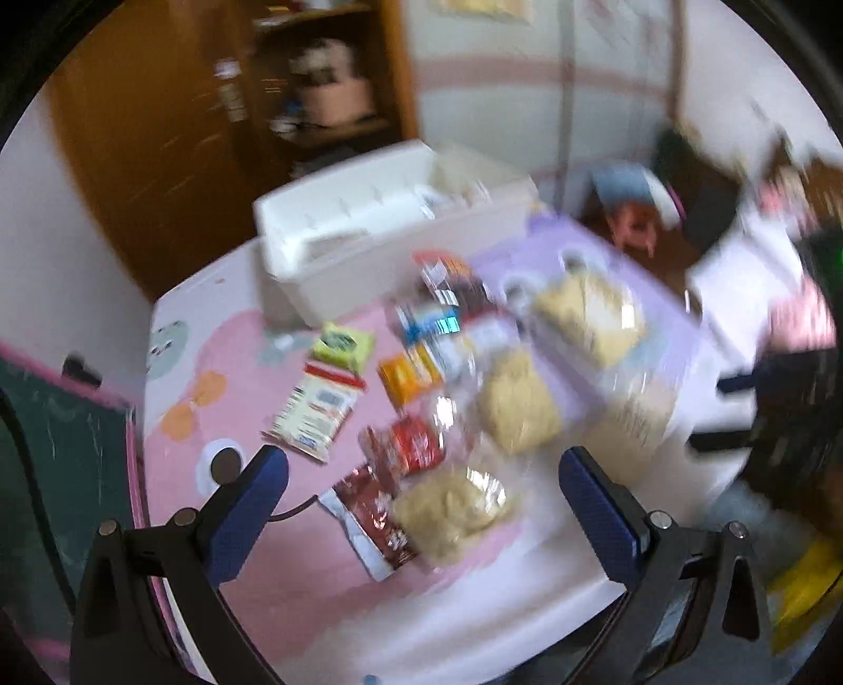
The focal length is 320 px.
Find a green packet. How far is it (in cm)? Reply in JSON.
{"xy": [346, 348], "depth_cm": 30.7}
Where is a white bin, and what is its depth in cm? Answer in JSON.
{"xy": [343, 255], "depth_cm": 28.5}
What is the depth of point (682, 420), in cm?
23.0
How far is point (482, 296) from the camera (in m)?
0.31
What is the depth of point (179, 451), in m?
0.28
